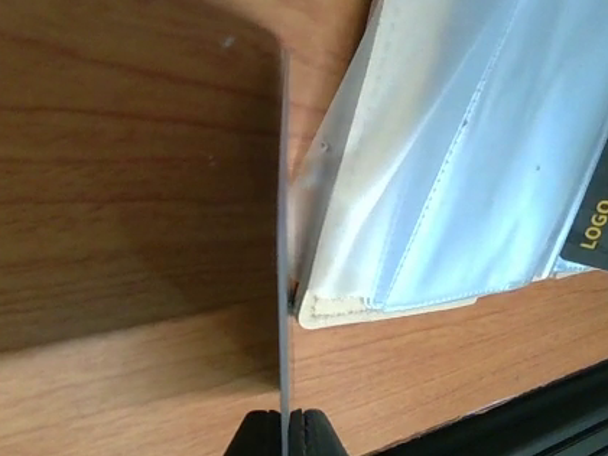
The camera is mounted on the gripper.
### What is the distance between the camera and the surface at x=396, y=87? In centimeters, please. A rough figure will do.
It's roughly 11 centimeters from the lens.

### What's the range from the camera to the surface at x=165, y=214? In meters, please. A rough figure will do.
It's about 0.10 meters away.

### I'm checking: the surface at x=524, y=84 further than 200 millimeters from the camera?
No.

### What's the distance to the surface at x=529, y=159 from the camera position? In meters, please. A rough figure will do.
It's roughly 0.15 meters from the lens.

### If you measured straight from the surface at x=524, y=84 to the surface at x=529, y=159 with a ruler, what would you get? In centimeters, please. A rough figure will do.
Somewhere around 2 centimeters.

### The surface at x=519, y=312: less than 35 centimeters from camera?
Yes.

